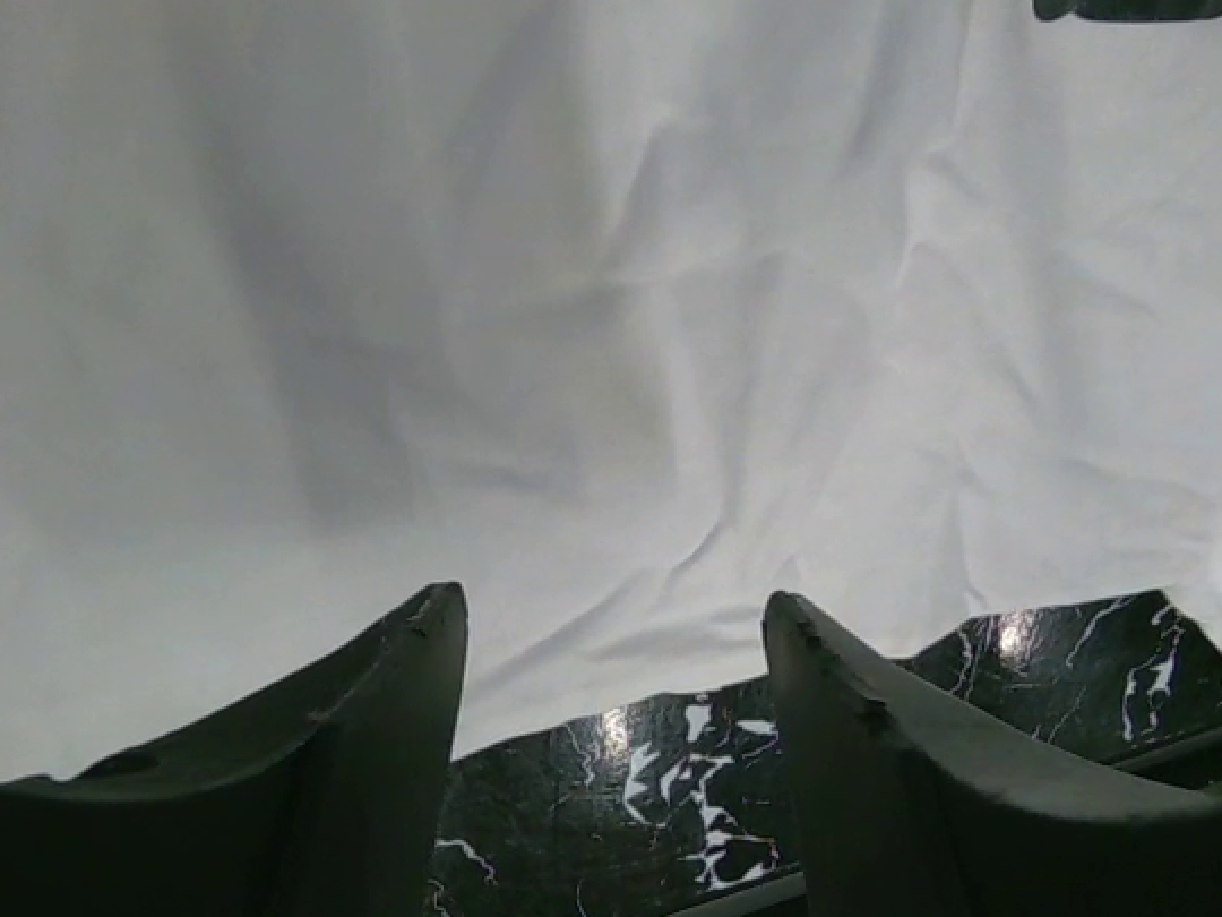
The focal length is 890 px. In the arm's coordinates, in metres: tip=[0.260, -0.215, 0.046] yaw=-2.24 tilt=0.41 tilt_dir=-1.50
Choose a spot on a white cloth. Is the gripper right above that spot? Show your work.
White cloth: at (621, 288)
Going straight down, the gripper lands at: (563, 499)
Gap right in the picture ~ 0.011 m
Gap up in the picture ~ 0.044 m
Picture right, in the arm's axes = (cos(yaw), sin(yaw)) = (cos(-2.24), sin(-2.24)) = (-0.620, -0.784)
Picture up, in the arm's axes = (-sin(yaw), cos(yaw)) = (0.784, -0.620)
Move = gap right * picture right + gap up * picture up = 0.011 * (-0.620, -0.784) + 0.044 * (0.784, -0.620) = (0.028, -0.036) m
Target = tip + move = (0.260, -0.215) + (0.028, -0.036) = (0.288, -0.251) m
Distance to move = sqrt(0.028**2 + (-0.036)**2) = 0.046 m
Lined up (within 0.02 m)? 0.046 >= 0.02, so no
